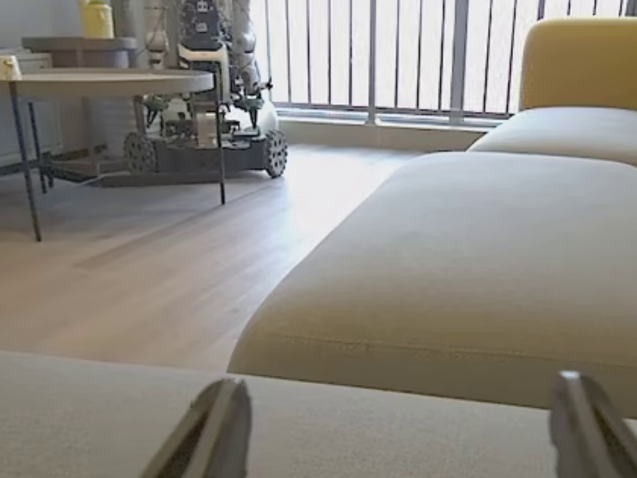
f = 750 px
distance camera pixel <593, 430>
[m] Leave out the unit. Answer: 0.09
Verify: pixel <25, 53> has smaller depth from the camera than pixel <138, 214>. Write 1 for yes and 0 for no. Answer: 0
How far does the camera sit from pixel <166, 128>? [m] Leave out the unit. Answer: 3.31
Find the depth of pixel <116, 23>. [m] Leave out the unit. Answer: 3.68
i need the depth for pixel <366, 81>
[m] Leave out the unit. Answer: 4.29
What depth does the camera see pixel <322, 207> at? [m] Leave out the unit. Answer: 2.78
